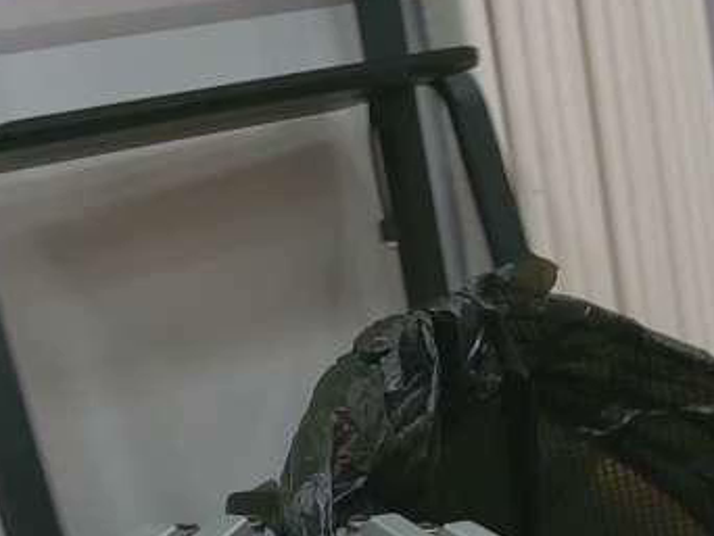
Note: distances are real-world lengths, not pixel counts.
Question: How far off is pixel <199, 403> from pixel <616, 76>? Reply in plain English.
Answer: Roughly 65.5 cm in a straight line.

Question: Are the camera and pixel <266, 399> less than 200 cm apart? Answer yes or no.
Answer: yes

Question: Depth to pixel <257, 363>, please. Reply in plain English.
Answer: 102.3 cm, roughly.

Question: Is it pixel <616, 253> or pixel <21, 324> that's farther from the camera? Reply in plain English.
Answer: Pixel <616, 253>, by depth.

Question: What depth would a depth sensor at the camera report for pixel <249, 445>? Reply in plain English.
Answer: Its depth is about 102.3 cm.

Question: How far away does pixel <199, 403> sit from the point where this was shot? Reply in plain English.
Answer: Its depth is about 98.8 cm.

